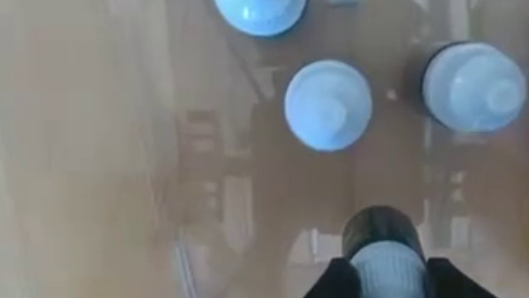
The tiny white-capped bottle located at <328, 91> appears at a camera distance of 9.9 centimeters.
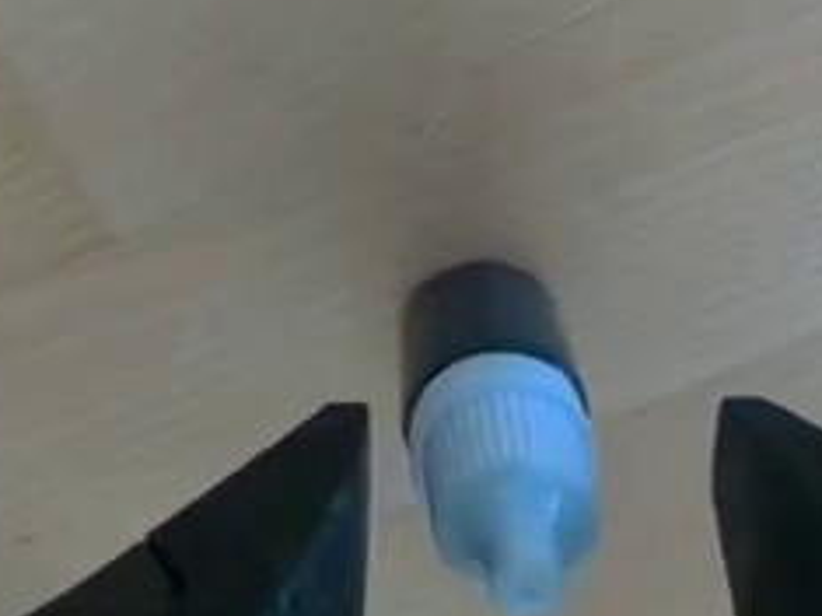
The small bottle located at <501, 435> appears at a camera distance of 12.0 centimeters.
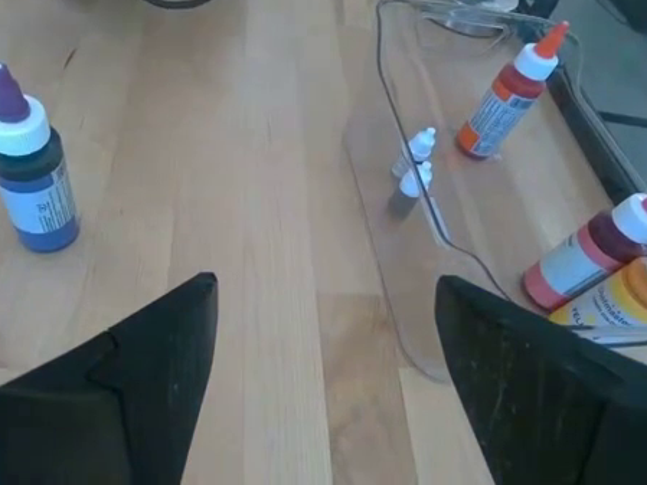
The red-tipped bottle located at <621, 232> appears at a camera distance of 26.4 centimeters.
